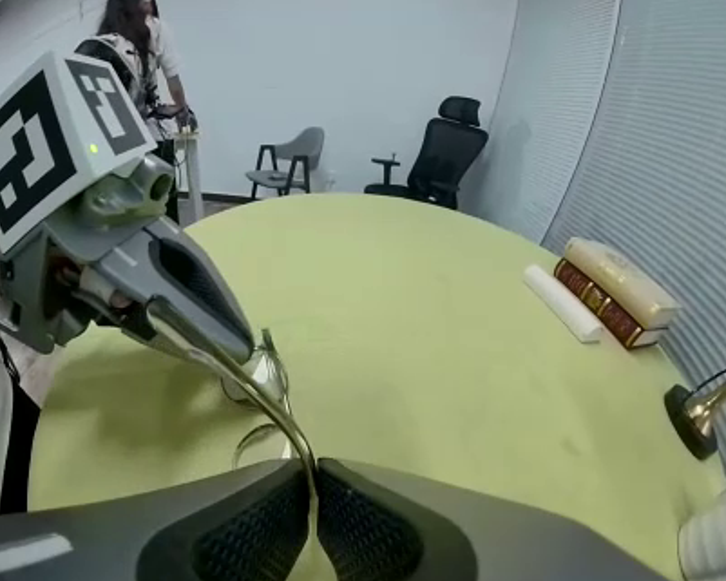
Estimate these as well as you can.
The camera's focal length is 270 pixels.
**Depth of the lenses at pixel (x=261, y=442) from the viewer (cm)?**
Around 15.9 centimetres

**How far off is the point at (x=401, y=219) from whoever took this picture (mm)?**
Around 589 millimetres

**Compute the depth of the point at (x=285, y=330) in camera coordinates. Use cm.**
Around 25.2 centimetres

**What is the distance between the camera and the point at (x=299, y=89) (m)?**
Around 1.898 metres

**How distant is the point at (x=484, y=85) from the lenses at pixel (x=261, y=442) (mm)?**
Around 2477 millimetres

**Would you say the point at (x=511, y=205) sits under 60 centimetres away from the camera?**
No

